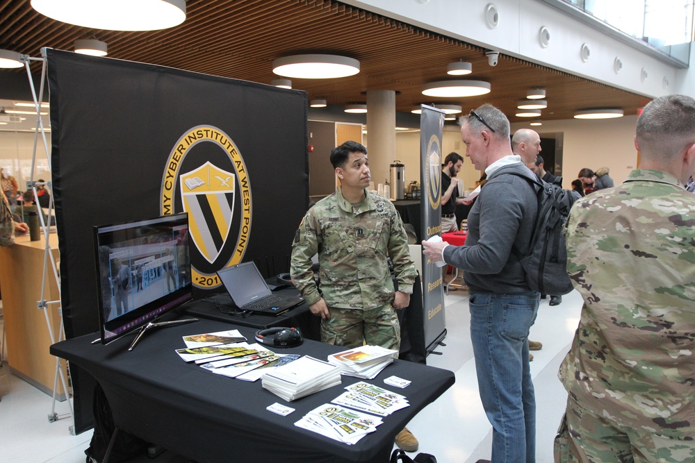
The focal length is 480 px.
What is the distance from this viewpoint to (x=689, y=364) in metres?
1.25

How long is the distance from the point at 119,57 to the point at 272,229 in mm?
3929

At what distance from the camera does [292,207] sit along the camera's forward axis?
3.75 meters

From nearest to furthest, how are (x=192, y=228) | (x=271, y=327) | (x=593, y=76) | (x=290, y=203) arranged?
(x=271, y=327)
(x=192, y=228)
(x=290, y=203)
(x=593, y=76)

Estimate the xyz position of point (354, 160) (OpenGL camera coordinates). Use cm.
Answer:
(3, 38, -251)

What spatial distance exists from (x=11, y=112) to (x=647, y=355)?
332 inches

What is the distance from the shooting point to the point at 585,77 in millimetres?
7984

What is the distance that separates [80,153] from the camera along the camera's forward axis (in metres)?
2.38

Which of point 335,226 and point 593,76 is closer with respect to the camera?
point 335,226

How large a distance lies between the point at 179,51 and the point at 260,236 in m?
3.31

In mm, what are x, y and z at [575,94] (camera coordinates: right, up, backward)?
(4807, 2906, -10062)

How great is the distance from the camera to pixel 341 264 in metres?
2.53

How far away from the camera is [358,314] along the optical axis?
99.0 inches

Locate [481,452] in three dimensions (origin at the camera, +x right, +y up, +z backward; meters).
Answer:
(0.73, -1.21, -2.61)

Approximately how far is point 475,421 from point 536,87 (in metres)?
7.84

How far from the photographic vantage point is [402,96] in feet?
33.0

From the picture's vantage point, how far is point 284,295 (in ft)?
9.40

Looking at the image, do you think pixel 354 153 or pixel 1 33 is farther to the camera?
pixel 1 33

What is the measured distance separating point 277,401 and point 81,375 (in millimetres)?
1480

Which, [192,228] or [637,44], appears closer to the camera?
[192,228]

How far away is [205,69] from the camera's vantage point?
6.93 meters

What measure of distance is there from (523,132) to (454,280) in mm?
3921

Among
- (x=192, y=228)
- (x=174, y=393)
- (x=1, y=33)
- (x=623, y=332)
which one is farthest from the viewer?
(x=1, y=33)
